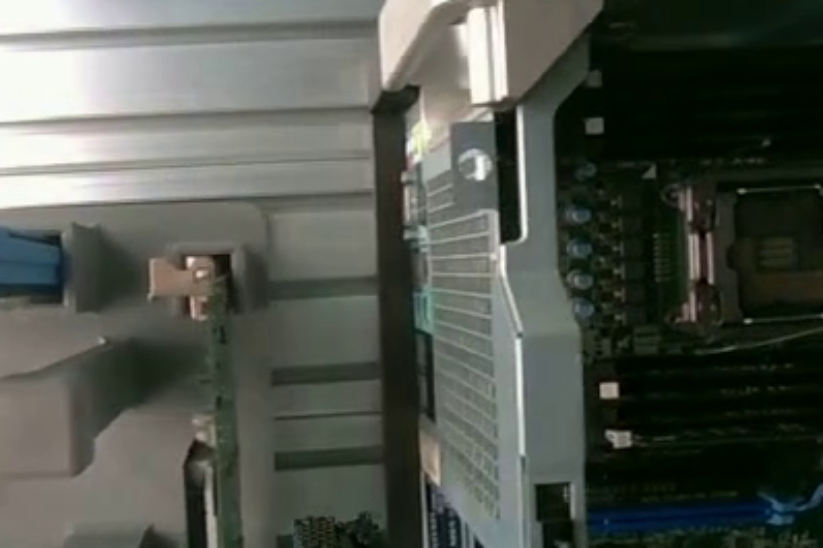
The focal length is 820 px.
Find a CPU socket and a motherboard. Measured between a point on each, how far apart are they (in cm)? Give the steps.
CPU socket: at (778, 245), depth ≈ 36.4 cm
Motherboard: at (764, 203), depth ≈ 36.3 cm
Offset in the image plane ≈ 2.0 cm
Depth offset = 36.4 - 36.3 = 0.1 cm
Distance = √(offset in the image plane² + depth offset²) = √(2.0² + 0.1²) = 2.0 cm
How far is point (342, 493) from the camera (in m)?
0.382
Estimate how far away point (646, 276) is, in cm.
36.4
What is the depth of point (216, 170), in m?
0.378
